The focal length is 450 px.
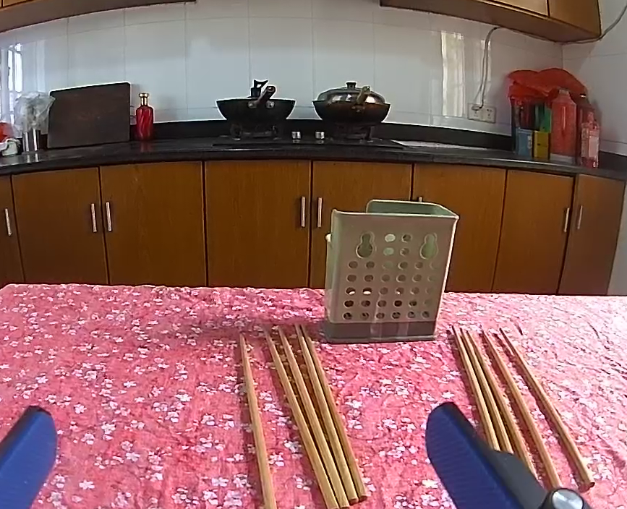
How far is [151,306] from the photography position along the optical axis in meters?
0.533

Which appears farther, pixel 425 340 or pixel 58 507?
pixel 425 340

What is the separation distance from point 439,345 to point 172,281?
1.308 metres

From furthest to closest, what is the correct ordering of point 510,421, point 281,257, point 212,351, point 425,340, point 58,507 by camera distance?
point 281,257, point 425,340, point 212,351, point 510,421, point 58,507

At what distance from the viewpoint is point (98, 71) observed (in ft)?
6.036

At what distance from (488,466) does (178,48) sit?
216.5 centimetres

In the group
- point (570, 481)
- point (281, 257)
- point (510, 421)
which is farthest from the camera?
point (281, 257)

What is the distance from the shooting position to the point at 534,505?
0.068 metres

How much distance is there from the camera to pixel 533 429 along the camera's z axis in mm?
327

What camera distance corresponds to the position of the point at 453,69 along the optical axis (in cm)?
207.8

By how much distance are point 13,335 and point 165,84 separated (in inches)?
69.75

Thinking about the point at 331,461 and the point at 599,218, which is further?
the point at 599,218

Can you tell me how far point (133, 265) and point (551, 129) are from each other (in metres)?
2.008

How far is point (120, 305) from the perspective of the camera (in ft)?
1.728

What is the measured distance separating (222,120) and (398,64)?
0.908 metres

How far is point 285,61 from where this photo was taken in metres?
1.965

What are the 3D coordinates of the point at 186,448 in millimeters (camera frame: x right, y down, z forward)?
(-91, 144, 297)

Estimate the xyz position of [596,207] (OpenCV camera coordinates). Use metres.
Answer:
(1.327, -0.236, 1.761)

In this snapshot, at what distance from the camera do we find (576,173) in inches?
66.94

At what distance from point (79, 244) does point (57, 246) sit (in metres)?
0.097

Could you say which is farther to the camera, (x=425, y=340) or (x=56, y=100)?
(x=56, y=100)

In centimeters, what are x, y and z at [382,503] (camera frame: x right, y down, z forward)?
(5.1, 16.1, 25.8)

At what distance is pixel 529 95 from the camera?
200.0cm
